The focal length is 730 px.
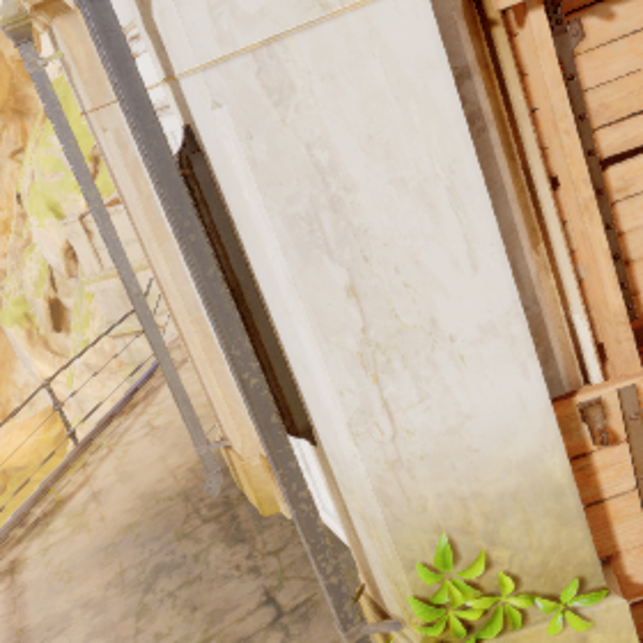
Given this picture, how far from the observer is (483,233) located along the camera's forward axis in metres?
3.39

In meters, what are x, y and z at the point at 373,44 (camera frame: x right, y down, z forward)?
(0.21, -1.17, 3.04)

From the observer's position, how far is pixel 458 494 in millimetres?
3848

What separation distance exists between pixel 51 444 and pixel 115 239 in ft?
73.8

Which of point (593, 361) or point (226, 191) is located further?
point (593, 361)

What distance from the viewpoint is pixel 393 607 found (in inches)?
169

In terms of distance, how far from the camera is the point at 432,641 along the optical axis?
4135mm

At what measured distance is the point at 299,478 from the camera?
12.8 feet

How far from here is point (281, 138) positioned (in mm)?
3119

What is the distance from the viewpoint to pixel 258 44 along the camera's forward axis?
2.96 m

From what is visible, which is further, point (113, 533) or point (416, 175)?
point (113, 533)

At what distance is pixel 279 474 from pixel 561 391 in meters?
1.50

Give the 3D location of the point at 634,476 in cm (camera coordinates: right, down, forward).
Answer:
(159, 78, 417)

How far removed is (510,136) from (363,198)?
0.87 m

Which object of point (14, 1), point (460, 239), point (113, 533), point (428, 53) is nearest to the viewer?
point (428, 53)

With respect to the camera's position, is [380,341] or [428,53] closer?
[428,53]

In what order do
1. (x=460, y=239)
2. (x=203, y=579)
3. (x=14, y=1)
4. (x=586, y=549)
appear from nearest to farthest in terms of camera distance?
1. (x=460, y=239)
2. (x=586, y=549)
3. (x=14, y=1)
4. (x=203, y=579)

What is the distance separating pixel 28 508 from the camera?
8.04 m

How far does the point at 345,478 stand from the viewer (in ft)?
12.9

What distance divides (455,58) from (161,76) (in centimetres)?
140

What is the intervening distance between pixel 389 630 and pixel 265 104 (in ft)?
9.43

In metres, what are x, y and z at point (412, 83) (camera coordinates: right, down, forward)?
(0.37, -1.02, 3.12)

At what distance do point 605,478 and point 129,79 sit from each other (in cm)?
315
